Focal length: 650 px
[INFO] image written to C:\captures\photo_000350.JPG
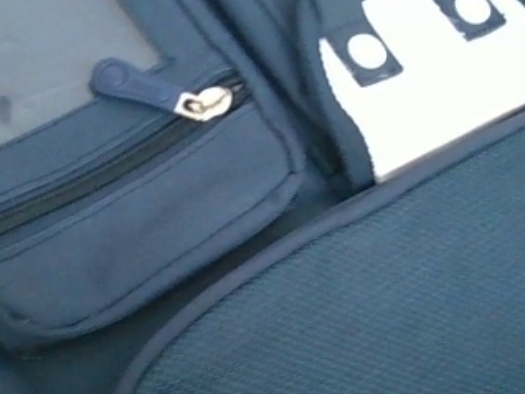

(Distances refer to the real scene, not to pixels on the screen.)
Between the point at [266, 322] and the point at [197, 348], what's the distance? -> approx. 0.022 m
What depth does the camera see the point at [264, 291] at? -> approx. 0.184 m
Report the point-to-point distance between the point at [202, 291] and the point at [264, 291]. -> approx. 0.021 m
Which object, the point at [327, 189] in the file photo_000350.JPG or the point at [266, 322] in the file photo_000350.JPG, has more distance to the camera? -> the point at [327, 189] in the file photo_000350.JPG
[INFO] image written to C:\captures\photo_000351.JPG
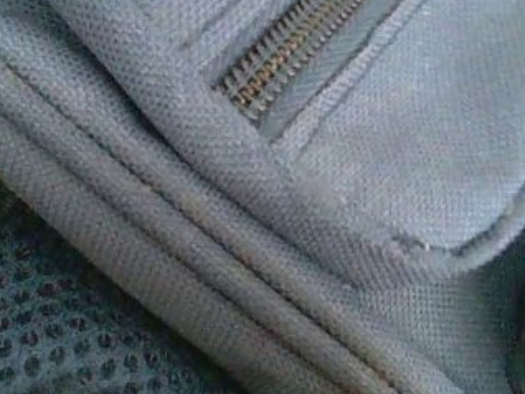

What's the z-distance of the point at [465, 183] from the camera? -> approx. 0.093 m
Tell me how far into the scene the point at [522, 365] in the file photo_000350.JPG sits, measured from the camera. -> approx. 0.215 m
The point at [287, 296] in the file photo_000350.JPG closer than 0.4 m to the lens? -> yep
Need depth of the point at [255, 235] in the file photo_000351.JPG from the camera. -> approx. 0.084 m
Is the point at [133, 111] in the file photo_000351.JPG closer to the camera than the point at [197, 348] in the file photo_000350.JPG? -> yep
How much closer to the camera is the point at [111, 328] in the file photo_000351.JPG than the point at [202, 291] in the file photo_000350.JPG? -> 0.106 m
